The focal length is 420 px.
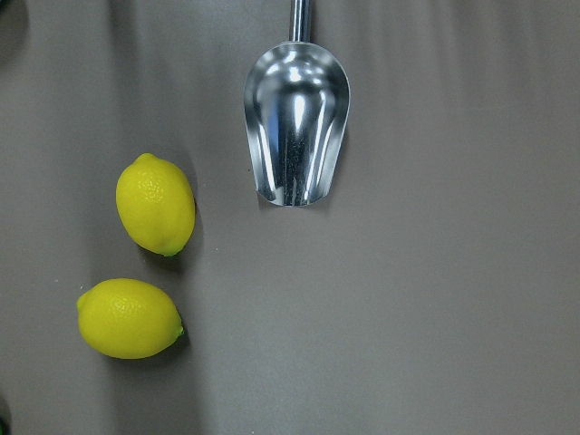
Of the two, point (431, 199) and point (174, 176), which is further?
point (431, 199)

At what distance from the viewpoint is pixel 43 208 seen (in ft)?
1.323

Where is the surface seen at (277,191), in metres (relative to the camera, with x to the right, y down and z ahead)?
(-0.013, -0.024, 0.402)

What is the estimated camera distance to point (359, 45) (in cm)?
41.9

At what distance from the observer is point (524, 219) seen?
425 millimetres

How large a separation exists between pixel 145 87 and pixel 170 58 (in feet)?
0.124

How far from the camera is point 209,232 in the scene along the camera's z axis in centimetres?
41.0

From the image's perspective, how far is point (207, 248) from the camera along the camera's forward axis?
410 mm

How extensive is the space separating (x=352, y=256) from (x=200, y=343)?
172 mm

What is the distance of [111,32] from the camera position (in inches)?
16.08

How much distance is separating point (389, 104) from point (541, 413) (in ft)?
1.147

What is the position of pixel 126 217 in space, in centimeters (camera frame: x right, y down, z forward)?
(-14.0, 0.1, 35.6)

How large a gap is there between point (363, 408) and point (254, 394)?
11.0 cm

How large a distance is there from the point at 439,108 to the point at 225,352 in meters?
0.323

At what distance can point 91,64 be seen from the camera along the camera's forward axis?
1.336 feet

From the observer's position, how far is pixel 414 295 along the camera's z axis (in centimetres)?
41.9

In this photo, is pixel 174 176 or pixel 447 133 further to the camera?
pixel 447 133

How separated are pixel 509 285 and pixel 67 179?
45.0 cm

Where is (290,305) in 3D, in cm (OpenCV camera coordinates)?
(-0.1, 8.8, 41.3)

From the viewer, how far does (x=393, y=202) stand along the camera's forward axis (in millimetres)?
418

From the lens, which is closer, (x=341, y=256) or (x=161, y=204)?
(x=161, y=204)
